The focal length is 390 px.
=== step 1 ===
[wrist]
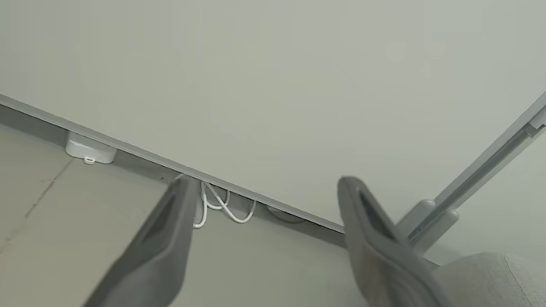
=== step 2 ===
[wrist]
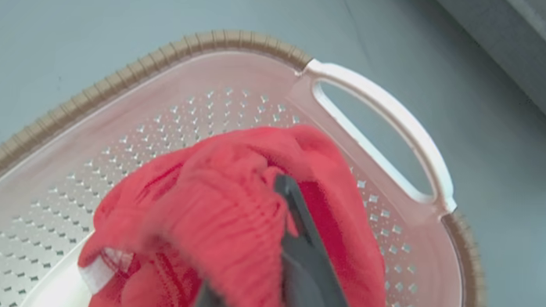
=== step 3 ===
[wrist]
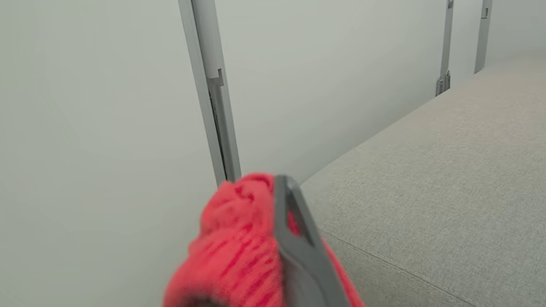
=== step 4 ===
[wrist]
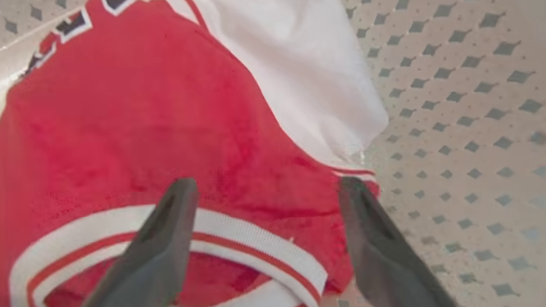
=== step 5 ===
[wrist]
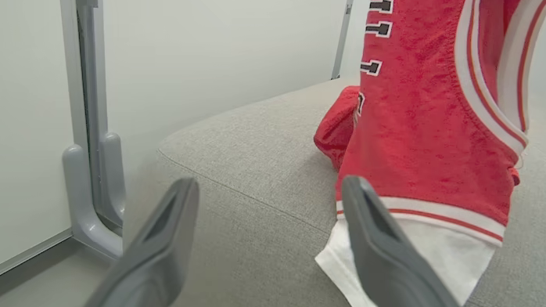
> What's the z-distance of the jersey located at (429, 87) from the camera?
The z-distance from the camera to the jersey located at (429, 87) is 29.6 centimetres.
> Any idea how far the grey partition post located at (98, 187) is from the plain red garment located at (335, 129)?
The 3D distance between the grey partition post located at (98, 187) and the plain red garment located at (335, 129) comes to 54.4 centimetres.
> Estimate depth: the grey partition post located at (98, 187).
From the viewpoint of this photo, the grey partition post located at (98, 187) is 74.8 centimetres away.
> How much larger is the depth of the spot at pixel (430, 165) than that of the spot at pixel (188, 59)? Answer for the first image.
Compared with the spot at pixel (188, 59), the spot at pixel (430, 165) is farther from the lens by 14.9 centimetres.
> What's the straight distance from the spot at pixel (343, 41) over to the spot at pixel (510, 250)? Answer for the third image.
The straight-line distance between the spot at pixel (343, 41) and the spot at pixel (510, 250) is 70.3 centimetres.
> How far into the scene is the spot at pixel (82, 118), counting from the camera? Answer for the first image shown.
The estimated depth of the spot at pixel (82, 118) from the camera is 71.6 centimetres.
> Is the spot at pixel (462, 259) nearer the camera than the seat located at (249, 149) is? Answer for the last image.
yes
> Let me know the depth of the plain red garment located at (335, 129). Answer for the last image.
The camera is separated from the plain red garment located at (335, 129) by 39.4 centimetres.
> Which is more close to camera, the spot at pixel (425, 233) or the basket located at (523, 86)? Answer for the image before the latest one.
Between the spot at pixel (425, 233) and the basket located at (523, 86), the one that comes first in depth is the basket located at (523, 86).
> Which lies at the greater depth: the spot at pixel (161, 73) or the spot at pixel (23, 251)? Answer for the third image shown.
Comparing the spot at pixel (23, 251) and the spot at pixel (161, 73), the more distant object is the spot at pixel (161, 73).
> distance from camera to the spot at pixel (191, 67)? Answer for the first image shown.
The camera's distance to the spot at pixel (191, 67) comes out to 66.6 centimetres.
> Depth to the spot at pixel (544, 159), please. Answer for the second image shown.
The camera is separated from the spot at pixel (544, 159) by 39.2 centimetres.
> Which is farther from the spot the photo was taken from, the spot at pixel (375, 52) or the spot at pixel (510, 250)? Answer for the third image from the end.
Seen from the camera, of the spot at pixel (375, 52) and the spot at pixel (510, 250) the further one is the spot at pixel (375, 52).
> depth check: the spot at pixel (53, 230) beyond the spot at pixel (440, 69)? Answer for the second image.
no
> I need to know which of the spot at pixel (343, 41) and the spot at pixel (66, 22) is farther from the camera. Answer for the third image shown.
Of the spot at pixel (343, 41) and the spot at pixel (66, 22), the one farther from the camera is the spot at pixel (343, 41).
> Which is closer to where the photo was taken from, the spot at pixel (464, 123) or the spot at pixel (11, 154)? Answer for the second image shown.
Weighing the spot at pixel (464, 123) against the spot at pixel (11, 154) for camera distance, the nearer is the spot at pixel (11, 154).
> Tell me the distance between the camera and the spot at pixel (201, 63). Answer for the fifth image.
The spot at pixel (201, 63) appears at a camera distance of 88.8 centimetres.
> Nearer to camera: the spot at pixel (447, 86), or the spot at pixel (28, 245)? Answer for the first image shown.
Looking at the spot at pixel (447, 86) and the spot at pixel (28, 245), the camera sits closer to the spot at pixel (28, 245).
